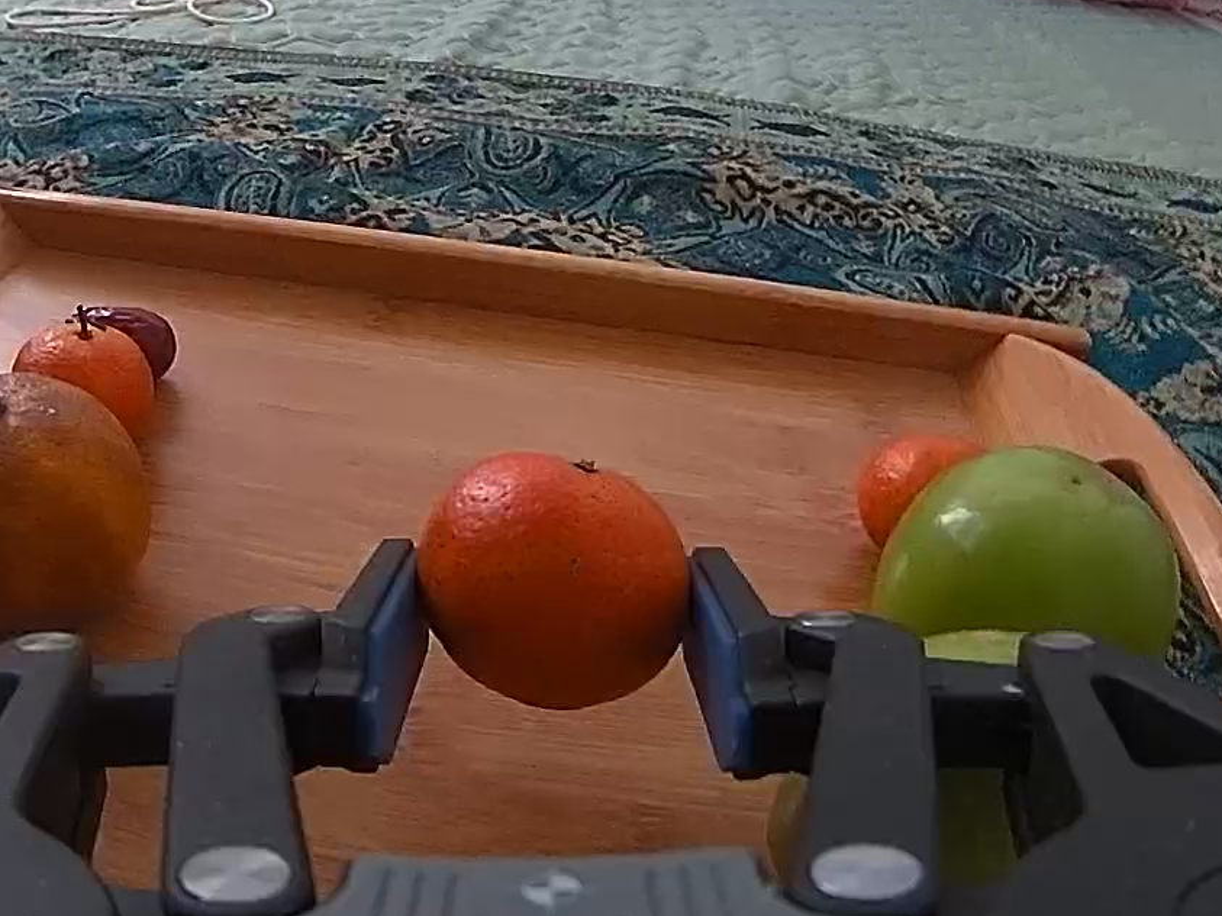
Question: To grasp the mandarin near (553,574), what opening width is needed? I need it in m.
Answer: 0.033 m

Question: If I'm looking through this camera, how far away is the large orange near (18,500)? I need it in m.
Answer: 0.168 m

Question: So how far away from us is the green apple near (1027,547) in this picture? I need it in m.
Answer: 0.164 m

